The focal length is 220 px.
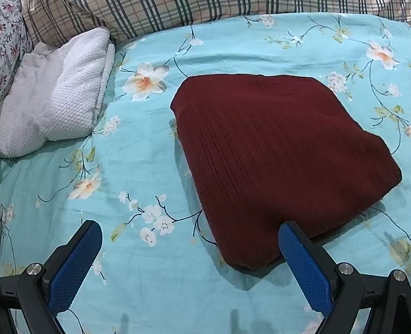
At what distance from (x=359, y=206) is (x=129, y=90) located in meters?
0.46

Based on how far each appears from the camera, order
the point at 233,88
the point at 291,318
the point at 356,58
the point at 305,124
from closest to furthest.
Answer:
1. the point at 291,318
2. the point at 305,124
3. the point at 233,88
4. the point at 356,58

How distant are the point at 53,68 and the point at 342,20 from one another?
0.81m

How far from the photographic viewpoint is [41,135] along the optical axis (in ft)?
1.18

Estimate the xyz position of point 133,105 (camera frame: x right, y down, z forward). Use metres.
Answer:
(-0.140, -0.121, 0.405)

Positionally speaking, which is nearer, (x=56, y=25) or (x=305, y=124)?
(x=305, y=124)

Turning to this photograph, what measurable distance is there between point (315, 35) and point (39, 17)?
71.2 cm

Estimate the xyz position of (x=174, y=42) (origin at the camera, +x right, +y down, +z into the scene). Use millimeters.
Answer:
(-74, -308, 481)

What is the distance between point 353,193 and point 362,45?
47.2 cm

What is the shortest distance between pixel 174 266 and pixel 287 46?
49.9cm

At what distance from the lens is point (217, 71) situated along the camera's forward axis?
425 mm

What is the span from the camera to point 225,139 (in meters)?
0.24

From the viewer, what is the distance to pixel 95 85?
16.08 inches

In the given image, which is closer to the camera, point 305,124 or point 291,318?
point 291,318

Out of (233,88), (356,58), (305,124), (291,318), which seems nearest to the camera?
(291,318)

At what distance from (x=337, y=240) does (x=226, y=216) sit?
140 millimetres

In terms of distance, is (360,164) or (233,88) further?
(233,88)

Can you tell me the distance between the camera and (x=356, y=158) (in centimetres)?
22.1

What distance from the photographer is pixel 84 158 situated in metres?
0.35

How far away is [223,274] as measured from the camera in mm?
222

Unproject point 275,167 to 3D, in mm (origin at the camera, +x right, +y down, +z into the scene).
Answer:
(72, 0, 218)

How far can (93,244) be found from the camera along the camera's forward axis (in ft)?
0.33

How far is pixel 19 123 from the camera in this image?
346mm
